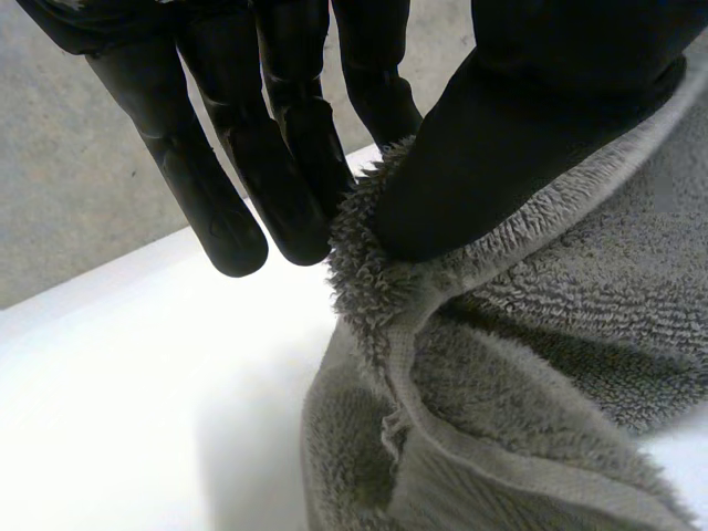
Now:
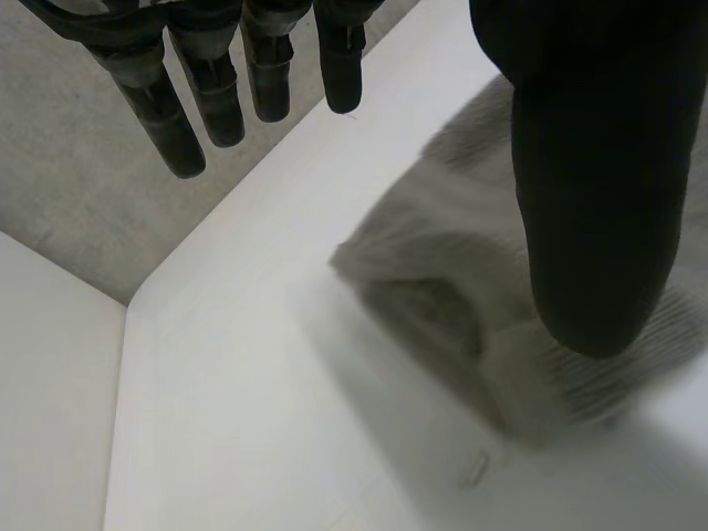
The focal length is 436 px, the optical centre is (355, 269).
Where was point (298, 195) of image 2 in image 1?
[136, 297]
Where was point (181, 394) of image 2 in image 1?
out of view
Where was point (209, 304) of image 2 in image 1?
out of view
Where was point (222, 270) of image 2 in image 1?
[18, 353]
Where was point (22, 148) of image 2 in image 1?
out of view
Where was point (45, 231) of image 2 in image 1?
out of view
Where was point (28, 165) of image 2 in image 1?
out of view
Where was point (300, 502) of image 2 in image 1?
out of view
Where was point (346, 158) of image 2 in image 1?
[196, 277]
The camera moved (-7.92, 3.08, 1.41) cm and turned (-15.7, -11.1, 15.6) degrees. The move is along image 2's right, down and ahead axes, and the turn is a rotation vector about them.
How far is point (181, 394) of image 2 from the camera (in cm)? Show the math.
Match in image 1: out of view, so can't triangulate
Estimated depth ~ 36.6 cm
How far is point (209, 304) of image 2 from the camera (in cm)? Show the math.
Match in image 1: out of view, so can't triangulate
Estimated depth ~ 44.3 cm
